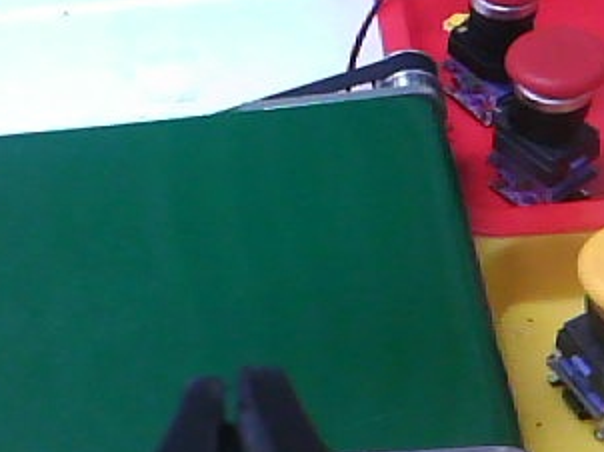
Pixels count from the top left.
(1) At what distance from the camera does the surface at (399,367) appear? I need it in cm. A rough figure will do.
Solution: Roughly 30 centimetres.
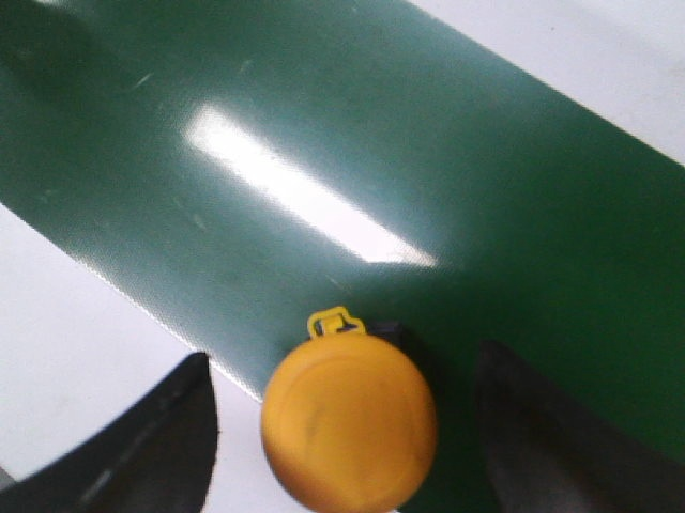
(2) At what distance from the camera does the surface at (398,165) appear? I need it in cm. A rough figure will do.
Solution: Roughly 19 centimetres.
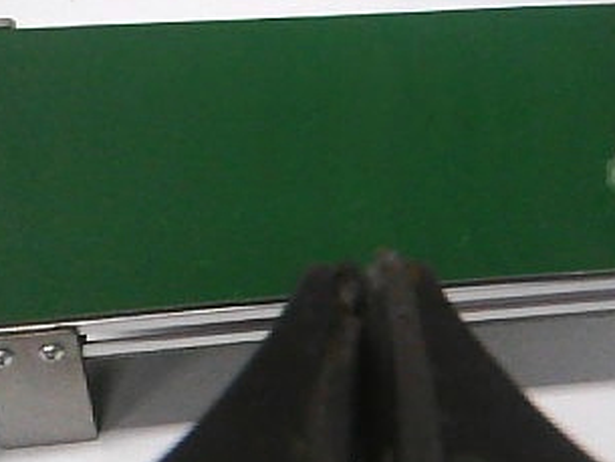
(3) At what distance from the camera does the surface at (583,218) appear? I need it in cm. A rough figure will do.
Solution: Roughly 36 centimetres.
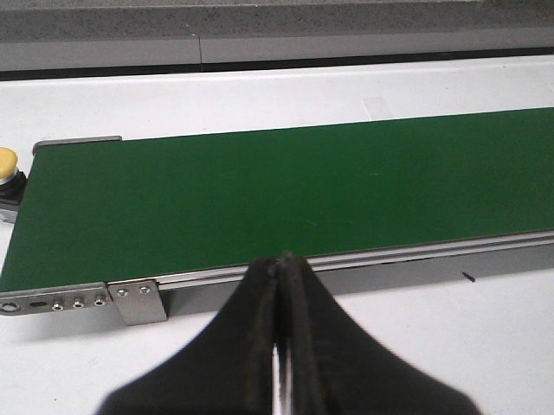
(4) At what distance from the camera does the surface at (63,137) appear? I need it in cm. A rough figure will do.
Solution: Roughly 50 centimetres.
